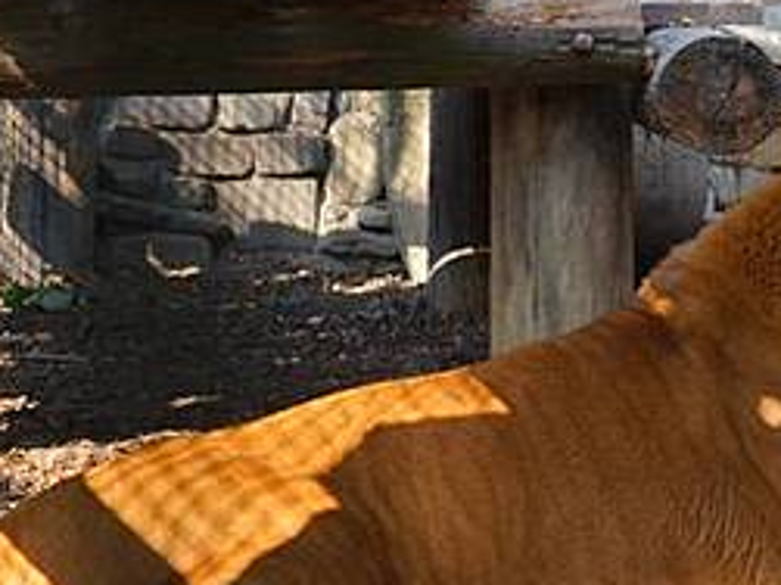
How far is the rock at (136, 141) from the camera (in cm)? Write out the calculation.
Endpoints: (102, 148), (170, 147)
Physical span ~ 36.0 cm
Span in pixels = sqrt((170 - 102)**2 + (148 - 147)**2) = 68 px
Focal length ~ 2700 px
Depth = focal length * physical span / span in pixels = 2700 * 36.0 / 68 = 1429.4 cm
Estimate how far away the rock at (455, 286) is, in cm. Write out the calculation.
Endpoints: (456, 247), (455, 318)
Physical span ~ 30.0 cm
Span in pixels = sqrt((456 - 455)**2 + (318 - 247)**2) = 71 px
Depth = focal length * physical span / span in pixels = 2700 * 30.0 / 71 = 1140.8 cm
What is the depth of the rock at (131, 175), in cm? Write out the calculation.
Endpoints: (99, 169), (171, 177)
Physical span ~ 38.2 cm
Span in pixels = sqrt((171 - 99)**2 + (177 - 169)**2) = 72 px
Depth = focal length * physical span / span in pixels = 2700 * 38.2 / 72 = 1432.5 cm
